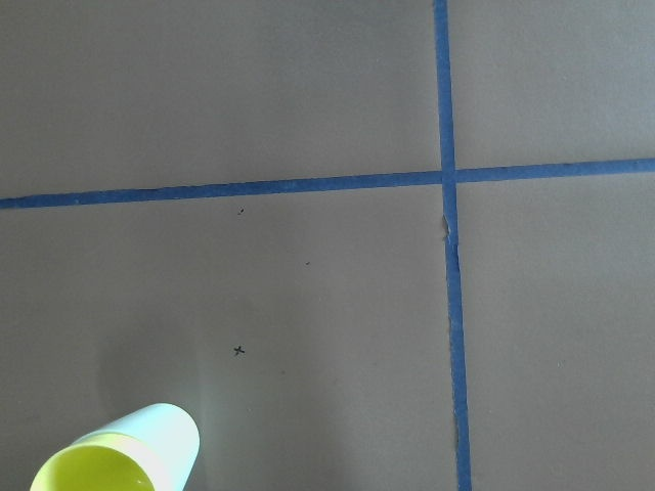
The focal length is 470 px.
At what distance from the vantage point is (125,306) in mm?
363

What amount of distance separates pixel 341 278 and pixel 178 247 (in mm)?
126

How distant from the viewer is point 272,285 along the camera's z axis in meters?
0.36

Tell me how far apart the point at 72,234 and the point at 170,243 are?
0.08 metres

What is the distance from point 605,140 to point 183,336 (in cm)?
34.7

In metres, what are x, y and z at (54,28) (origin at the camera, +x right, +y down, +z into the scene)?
(-0.213, -0.168, 0.366)

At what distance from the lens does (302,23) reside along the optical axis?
0.36 meters

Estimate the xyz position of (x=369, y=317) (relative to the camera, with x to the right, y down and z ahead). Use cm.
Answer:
(3.1, 5.5, 35.5)

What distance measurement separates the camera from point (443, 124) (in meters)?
0.35

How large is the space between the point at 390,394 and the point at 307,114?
220 mm

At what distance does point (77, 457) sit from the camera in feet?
0.89

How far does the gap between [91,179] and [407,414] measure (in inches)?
11.82

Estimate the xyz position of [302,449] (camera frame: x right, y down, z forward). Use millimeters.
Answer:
(-20, 155, 357)

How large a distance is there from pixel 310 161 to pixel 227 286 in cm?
11.4

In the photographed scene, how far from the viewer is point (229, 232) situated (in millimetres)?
360

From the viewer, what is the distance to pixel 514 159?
0.35 m

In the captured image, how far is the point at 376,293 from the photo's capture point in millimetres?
355

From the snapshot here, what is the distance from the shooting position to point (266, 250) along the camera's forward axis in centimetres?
35.9
